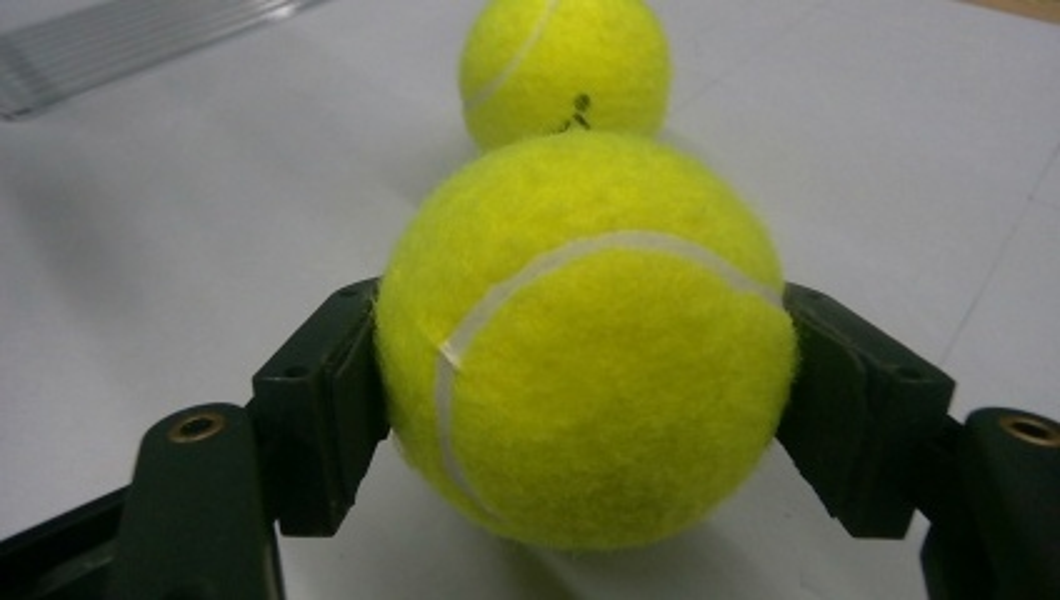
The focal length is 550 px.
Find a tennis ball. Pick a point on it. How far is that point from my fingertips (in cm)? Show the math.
Where the fingertips would meet: pixel (572, 331), depth ≈ 11.2 cm
Tennis ball: pixel (563, 61), depth ≈ 14.3 cm
Forward = object depth - fingertip depth = 14.3 - 11.2 = 3.1 cm
Right of the fingertips ≈ 0.0 cm
Down from the fingertips ≈ -6.9 cm
Total distance = sqrt(forward^2 + right^2 + down^2) = sqrt(3.1^2 + 0.0^2 + (-6.9)^2) = 7.6 cm
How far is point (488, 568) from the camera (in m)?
0.11
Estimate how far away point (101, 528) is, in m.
0.06
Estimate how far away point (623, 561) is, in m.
0.11
